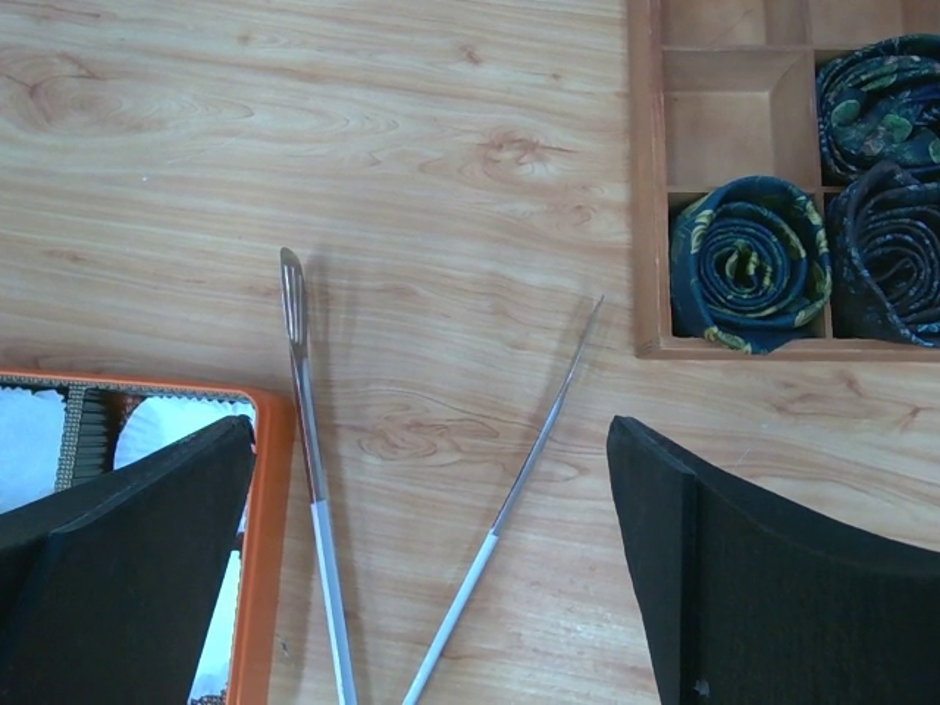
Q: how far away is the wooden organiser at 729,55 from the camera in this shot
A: 36 centimetres.
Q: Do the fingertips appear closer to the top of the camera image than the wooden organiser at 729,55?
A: No.
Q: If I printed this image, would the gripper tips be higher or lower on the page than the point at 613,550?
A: Higher.
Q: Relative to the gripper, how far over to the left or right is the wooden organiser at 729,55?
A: Right 16 centimetres.
